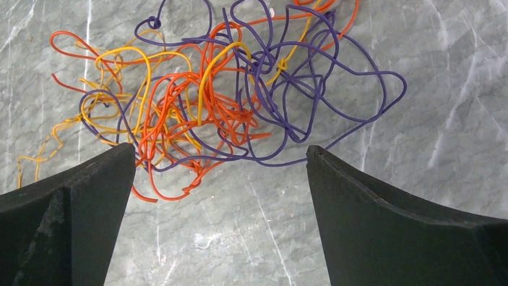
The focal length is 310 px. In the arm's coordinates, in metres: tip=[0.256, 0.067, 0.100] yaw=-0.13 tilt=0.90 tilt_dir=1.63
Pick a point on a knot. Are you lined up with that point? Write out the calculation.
Knot: at (154, 25)
Where the gripper would land if lowered vertically: (247, 137)
Offset right in the image ≈ -0.068 m
Offset up in the image ≈ 0.081 m
Image right, in the arm's axes = (cos(yaw), sin(yaw)) = (cos(-0.13), sin(-0.13)) = (0.992, -0.130)
Image up, in the arm's axes = (-sin(yaw), cos(yaw)) = (0.130, 0.992)
Move = offset right × image right + offset up × image up = -0.068 × (0.992, -0.130) + 0.081 × (0.130, 0.992) = (-0.057, 0.089) m
Target = tip + move = (0.256, 0.067) + (-0.057, 0.089) = (0.199, 0.156) m
Length of the move = √((-0.057)² + 0.089²) = 0.106 m
Lined up (within 0.02 m)? 0.106 ≥ 0.02, so no
